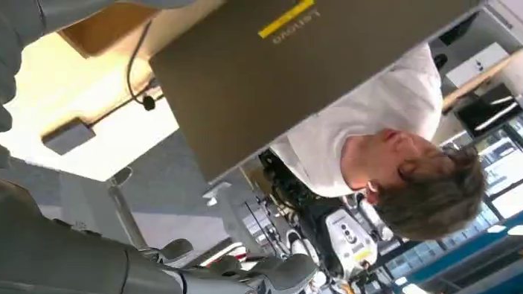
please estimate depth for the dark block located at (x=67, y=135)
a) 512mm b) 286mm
a) 512mm
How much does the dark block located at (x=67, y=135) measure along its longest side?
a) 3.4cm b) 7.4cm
b) 7.4cm
